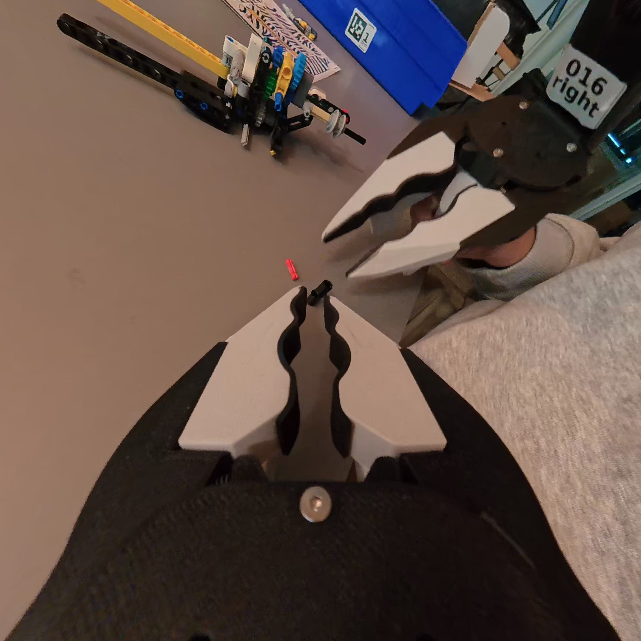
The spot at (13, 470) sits 0.094 m from the camera.
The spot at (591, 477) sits 0.129 m from the camera.
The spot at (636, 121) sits 3.709 m from the camera.
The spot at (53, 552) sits 0.091 m from the camera.
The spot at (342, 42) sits 0.413 m from the camera.
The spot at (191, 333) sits 0.142 m from the camera.
